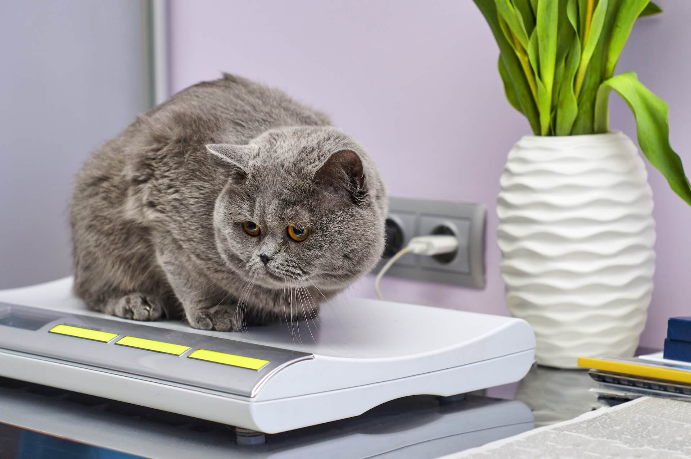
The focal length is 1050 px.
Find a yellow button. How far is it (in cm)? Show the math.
Location: (228, 359)
Edge pixels: (187, 355), (268, 362)
Apparent span = sqrt((268 - 187)^2 + (362 - 355)^2) = 81 px
Actual span: about 5.4 cm
Distance from the camera = focal length * actual span / apparent span = 1050 * 5.4 / 81 = 70.0 cm
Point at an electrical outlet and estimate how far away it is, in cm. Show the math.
Location: (441, 223)
Edge pixels: (389, 212), (483, 265)
Apparent span = sqrt((483 - 389)^2 + (265 - 212)^2) = 108 px
Actual span: about 10.9 cm
Distance from the camera = focal length * actual span / apparent span = 1050 * 10.9 / 108 = 106.0 cm
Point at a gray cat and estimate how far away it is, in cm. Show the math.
Location: (224, 210)
Edge pixels: (72, 232), (385, 190)
Apparent span = sqrt((385 - 72)^2 + (232 - 190)^2) = 316 px
Actual span: about 24.5 cm
Distance from the camera = focal length * actual span / apparent span = 1050 * 24.5 / 316 = 81.4 cm
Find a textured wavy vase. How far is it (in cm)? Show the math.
Location: (578, 244)
Edge pixels: (569, 136), (586, 356)
Apparent span = sqrt((586 - 569)^2 + (356 - 136)^2) = 221 px
Actual span: about 18.2 cm
Distance from the camera = focal length * actual span / apparent span = 1050 * 18.2 / 221 = 86.5 cm
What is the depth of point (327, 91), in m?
1.158
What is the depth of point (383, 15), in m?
1.097
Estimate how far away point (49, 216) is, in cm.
120.6
